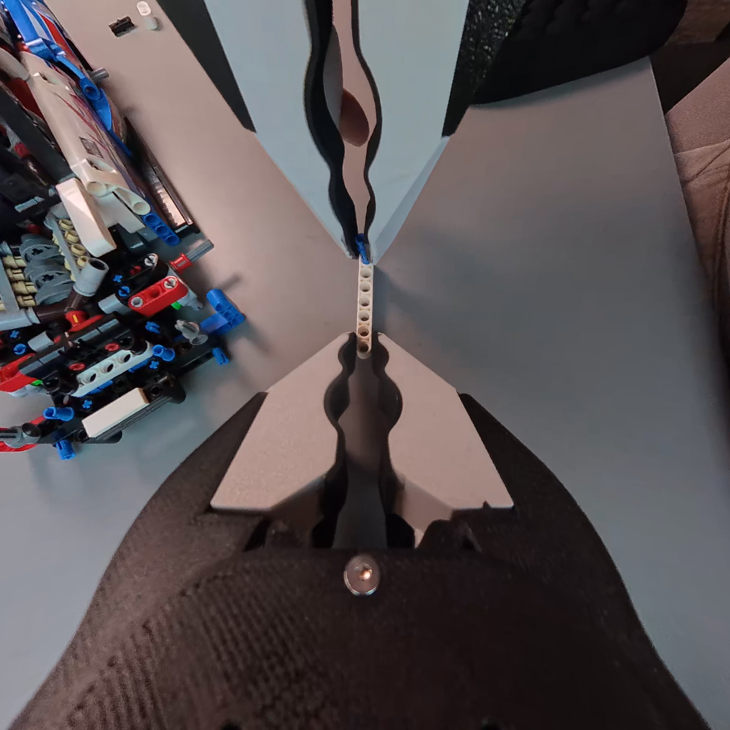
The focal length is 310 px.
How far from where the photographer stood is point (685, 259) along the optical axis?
6.41 inches

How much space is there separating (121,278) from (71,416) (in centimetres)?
6.4

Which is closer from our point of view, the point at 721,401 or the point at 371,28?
the point at 371,28

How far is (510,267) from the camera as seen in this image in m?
0.166

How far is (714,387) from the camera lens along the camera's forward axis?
145 mm

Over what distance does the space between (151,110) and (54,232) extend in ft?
0.418

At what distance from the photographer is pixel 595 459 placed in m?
0.139

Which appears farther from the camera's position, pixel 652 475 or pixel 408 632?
pixel 652 475

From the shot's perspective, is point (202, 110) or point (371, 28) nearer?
point (371, 28)

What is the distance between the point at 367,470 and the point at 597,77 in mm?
283

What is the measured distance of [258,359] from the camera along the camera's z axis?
156 mm

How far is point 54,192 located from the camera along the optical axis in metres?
0.125

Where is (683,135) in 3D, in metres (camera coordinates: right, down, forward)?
(0.193, -0.139, 0.185)

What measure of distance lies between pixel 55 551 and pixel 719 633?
0.909ft

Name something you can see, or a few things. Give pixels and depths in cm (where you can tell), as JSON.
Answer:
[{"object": "small blue pin", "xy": [361, 246]}, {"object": "grey table", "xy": [533, 316], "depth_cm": 15.8}, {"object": "partly built model car", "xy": [99, 316], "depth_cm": 13.5}, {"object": "pale cylinder", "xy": [146, 16], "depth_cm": 21.6}]

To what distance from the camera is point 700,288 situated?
158 millimetres

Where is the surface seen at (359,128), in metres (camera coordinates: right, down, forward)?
(-0.002, -0.105, 0.136)

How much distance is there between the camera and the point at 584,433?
0.142 metres
